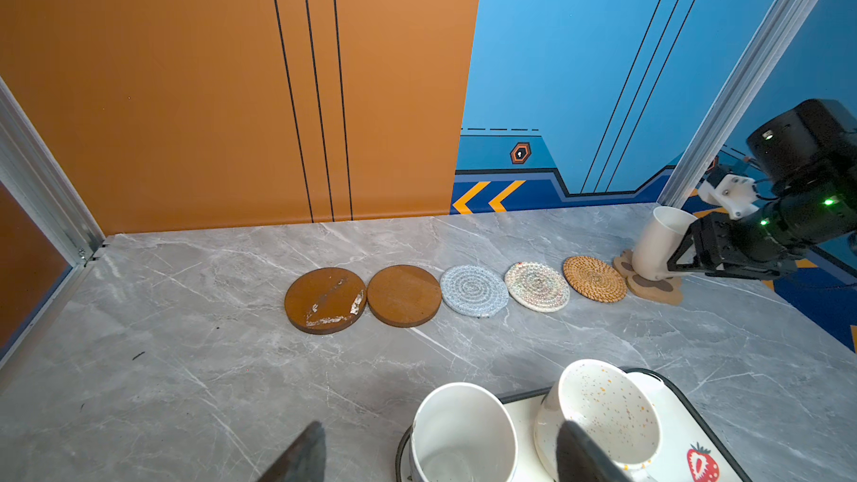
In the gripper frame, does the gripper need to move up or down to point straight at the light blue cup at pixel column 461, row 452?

down

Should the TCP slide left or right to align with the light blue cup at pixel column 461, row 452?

right

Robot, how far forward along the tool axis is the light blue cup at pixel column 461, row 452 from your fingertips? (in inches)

5.5

